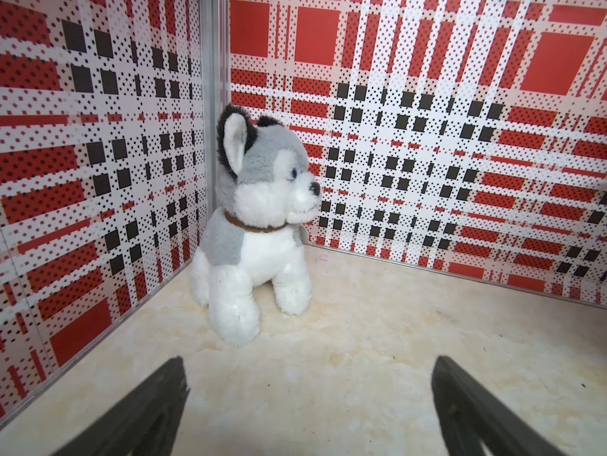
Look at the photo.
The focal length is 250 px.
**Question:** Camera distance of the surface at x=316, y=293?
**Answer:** Around 38.5cm.

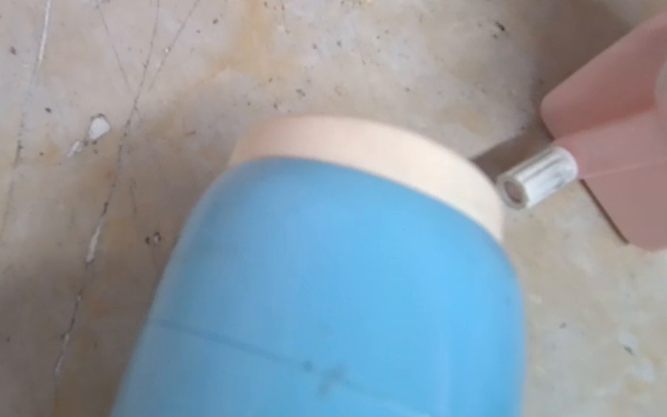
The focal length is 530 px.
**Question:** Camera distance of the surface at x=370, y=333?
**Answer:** Around 7.5cm.

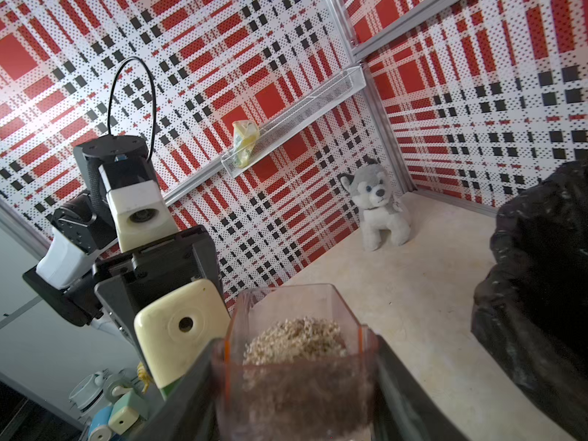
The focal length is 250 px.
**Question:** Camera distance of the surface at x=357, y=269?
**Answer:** Around 70.4cm.

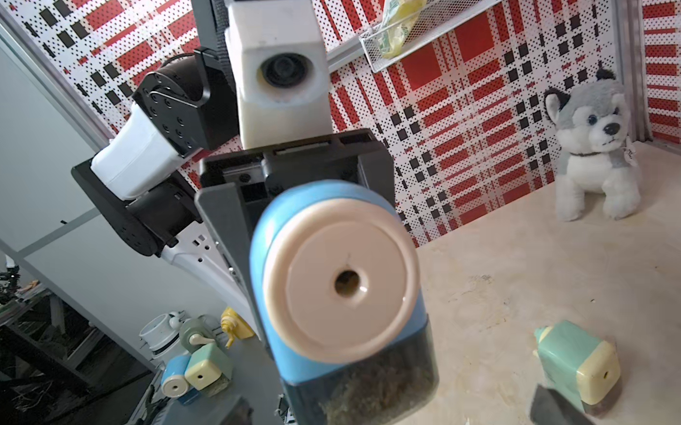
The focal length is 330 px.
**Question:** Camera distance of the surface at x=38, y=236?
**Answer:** Around 87.6cm.

